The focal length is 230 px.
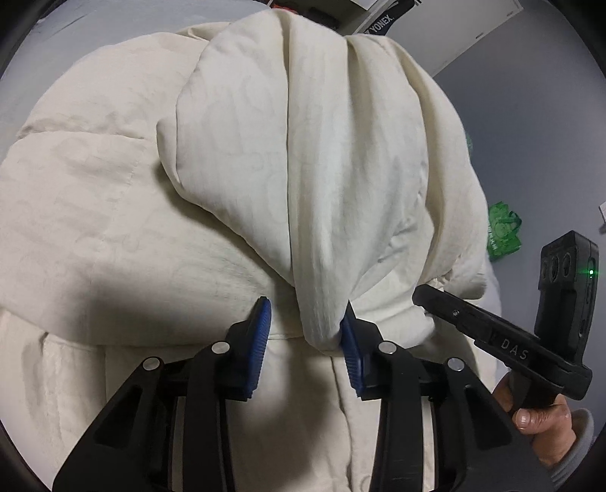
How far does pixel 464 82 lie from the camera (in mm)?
1214

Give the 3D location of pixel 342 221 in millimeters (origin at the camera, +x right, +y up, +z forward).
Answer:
(18, 11, 102)

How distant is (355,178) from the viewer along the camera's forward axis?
0.10 m

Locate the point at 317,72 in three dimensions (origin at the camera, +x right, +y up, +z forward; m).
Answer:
(0.009, 0.097, 0.102)

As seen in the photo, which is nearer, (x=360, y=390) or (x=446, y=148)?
(x=360, y=390)

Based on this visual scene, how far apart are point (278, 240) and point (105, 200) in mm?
114

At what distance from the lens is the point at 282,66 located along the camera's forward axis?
10.3cm

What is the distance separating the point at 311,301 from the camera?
4.15 inches

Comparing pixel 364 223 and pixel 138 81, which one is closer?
pixel 364 223

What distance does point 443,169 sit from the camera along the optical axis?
0.13m

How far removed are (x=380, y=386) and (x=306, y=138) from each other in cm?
10.6

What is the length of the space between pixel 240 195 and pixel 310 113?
2.04 inches

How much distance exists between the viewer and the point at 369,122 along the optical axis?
0.350 ft

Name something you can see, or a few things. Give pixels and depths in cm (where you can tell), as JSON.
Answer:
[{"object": "white cabinet", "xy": [455, 33]}, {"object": "green bag", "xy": [504, 230]}, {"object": "large cream padded coat", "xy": [296, 151], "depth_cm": 10.2}]

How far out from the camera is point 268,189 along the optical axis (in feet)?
0.35

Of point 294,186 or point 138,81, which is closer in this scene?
point 294,186

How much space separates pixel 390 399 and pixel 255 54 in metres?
0.17

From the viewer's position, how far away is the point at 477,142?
1193 millimetres
